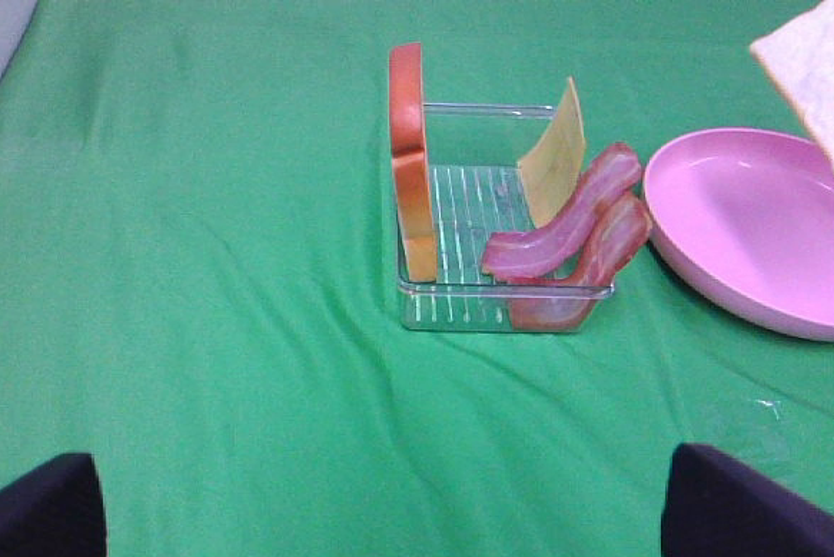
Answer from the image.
Operator: How far is the green cloth at column 355, row 500 beyond where the jaws currently end, along the gripper axis, in centimeters? No need to be exact. Answer in a sentence.
Robot: The approach depth from the fingertips to the green cloth at column 355, row 500 is about 22 cm.
Operator: Work out how much the end effector should move sideways and vertically to point at the green cloth at column 355, row 500. Measure in centimeters. No need to be exact. Answer in a sentence.
Robot: The planar move that aligns the end effector with the green cloth at column 355, row 500 is 1 cm to the left and 16 cm down.
